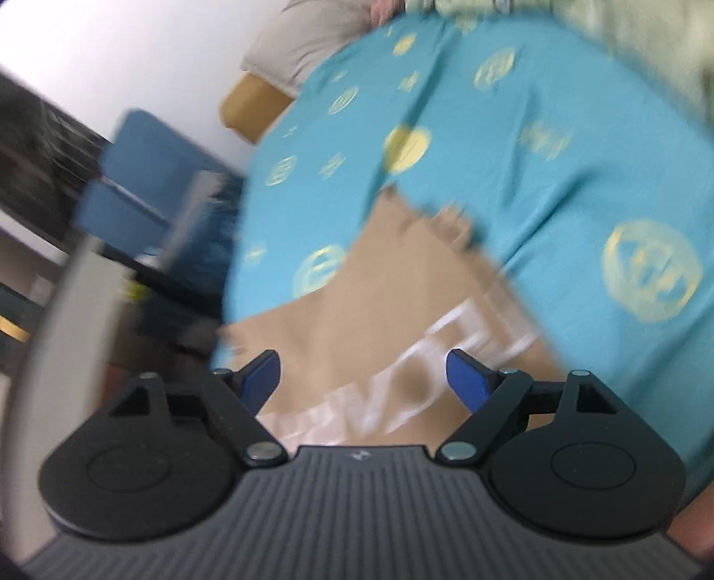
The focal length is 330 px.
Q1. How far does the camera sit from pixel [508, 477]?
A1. 4.8 cm

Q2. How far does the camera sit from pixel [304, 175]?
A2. 53.8 cm

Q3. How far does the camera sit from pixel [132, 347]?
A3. 126.4 cm

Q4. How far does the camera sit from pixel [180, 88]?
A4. 102.0 cm

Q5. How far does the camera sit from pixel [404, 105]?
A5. 43.3 cm

